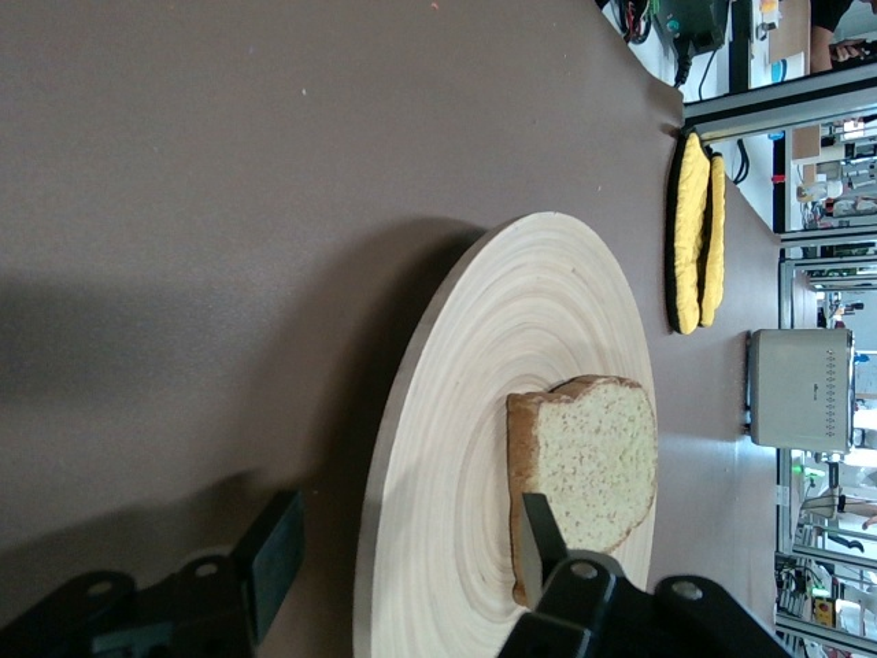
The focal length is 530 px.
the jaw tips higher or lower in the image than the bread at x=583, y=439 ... lower
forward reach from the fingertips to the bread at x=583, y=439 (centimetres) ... 14.8
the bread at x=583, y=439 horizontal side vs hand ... right
